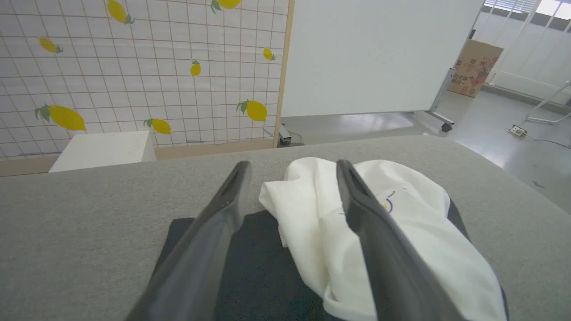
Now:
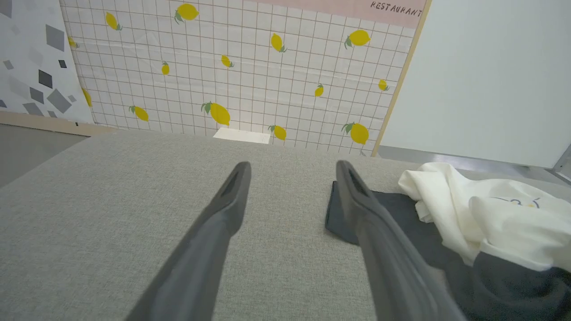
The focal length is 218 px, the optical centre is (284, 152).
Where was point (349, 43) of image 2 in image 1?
[216, 6]
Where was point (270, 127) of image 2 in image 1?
[146, 122]
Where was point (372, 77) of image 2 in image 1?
[254, 46]
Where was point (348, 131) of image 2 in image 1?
[243, 110]
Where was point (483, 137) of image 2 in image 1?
[372, 93]
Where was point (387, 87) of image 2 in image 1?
[273, 56]
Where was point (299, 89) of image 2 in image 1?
[169, 69]
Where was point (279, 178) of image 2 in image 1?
[86, 241]
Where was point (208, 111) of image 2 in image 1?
[47, 118]
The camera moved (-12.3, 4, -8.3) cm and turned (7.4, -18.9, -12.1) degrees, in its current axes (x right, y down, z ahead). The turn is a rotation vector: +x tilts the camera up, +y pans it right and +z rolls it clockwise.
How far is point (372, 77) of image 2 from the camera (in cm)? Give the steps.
Same point in image 1: (254, 46)
Lens distortion: small
Without the rotation = (254, 46) rotated by (-7.4, 18.9, 12.1) degrees = (345, 81)
Shift in x = 345 - 372 = -27 px
Pixels from centre = 345 - 284 = 61 px
Depth = (focal length * move right - pixels from centre * move ahead) / shift = (218 * (-12.3) - 61 * (-8.3)) / (-27) = (-2681.4 - (-506.3)) / (-27) = -2175.1 / (-27) = 80.6 cm
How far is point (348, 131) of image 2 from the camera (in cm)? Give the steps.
Same point in image 1: (243, 110)
Lens distortion: small
Without the rotation = (243, 110) rotated by (-7.4, 18.9, 12.1) degrees = (322, 139)
Shift in x = 322 - 348 = -26 px
Pixels from centre = 322 - 284 = 38 px
Depth = (focal length * move right - pixels from centre * move ahead) / shift = (218 * (-12.3) - 38 * (-8.3)) / (-26) = (-2681.4 - (-315.4)) / (-26) = -2366 / (-26) = 91.0 cm
